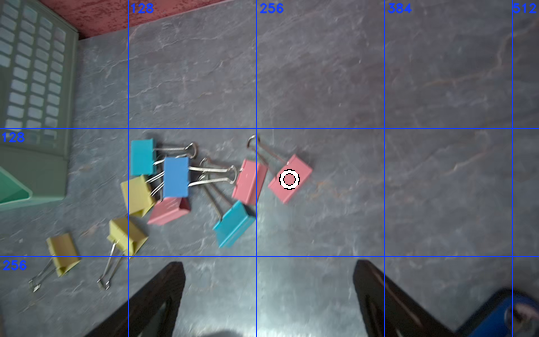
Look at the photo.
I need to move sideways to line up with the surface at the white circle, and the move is 1.1 in to the right.
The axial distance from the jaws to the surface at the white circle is 5.6 in.
